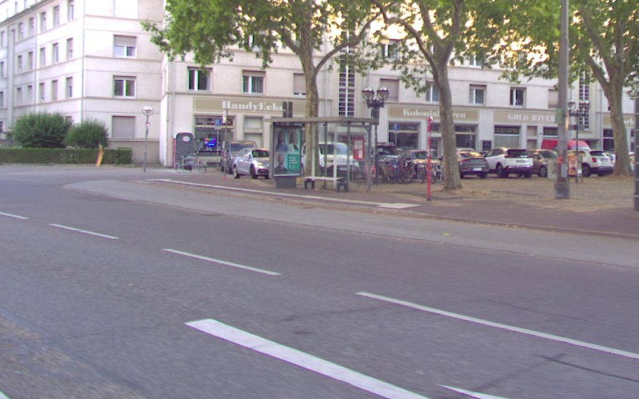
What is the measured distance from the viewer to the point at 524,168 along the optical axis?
106 feet

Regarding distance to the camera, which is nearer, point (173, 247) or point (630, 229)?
point (173, 247)

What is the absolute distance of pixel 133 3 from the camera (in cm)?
5191

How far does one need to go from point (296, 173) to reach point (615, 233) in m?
14.0

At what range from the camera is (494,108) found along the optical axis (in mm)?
50493

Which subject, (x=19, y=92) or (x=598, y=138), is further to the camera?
(x=19, y=92)

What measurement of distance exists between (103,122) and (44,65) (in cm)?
1174

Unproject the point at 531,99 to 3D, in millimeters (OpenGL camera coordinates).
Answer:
(17640, 7993, -51426)

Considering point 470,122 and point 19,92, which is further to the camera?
point 19,92

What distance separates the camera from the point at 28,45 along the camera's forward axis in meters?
63.3

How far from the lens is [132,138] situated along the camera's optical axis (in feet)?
172

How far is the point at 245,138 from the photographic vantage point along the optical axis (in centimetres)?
4576

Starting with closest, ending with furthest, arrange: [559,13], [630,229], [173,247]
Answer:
[173,247] < [630,229] < [559,13]

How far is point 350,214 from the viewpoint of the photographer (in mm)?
17352

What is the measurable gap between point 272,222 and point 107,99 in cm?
3960

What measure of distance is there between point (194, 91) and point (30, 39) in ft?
89.3

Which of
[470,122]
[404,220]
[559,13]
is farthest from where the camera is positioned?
[470,122]

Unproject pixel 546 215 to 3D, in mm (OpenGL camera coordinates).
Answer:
(5399, -404, -14901)

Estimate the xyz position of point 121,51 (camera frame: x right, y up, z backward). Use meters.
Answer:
(-14.93, 11.19, -52.02)

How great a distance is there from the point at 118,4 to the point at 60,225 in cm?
4196

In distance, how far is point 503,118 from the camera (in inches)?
1999

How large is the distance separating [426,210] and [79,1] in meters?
43.6

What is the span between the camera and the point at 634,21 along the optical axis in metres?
33.4
